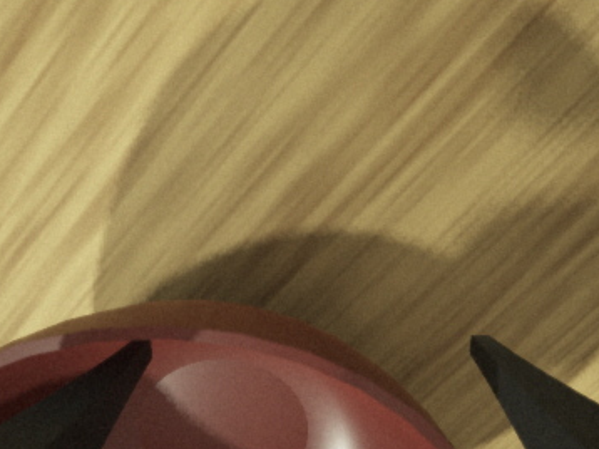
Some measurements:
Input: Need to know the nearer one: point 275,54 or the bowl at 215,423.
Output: Of the two, point 275,54 and the bowl at 215,423, the one nearest the camera is point 275,54.
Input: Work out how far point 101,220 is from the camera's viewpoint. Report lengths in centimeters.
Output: Point 101,220 appears at a camera distance of 13.5 centimeters.
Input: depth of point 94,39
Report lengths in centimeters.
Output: Point 94,39 is at a depth of 11.8 centimeters.
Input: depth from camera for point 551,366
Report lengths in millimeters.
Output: Point 551,366 lies at roughly 151 millimeters from the camera.
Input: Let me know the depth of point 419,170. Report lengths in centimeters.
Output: Along the camera's viewing axis, point 419,170 is 12.9 centimeters out.
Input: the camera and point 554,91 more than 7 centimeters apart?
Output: Yes.
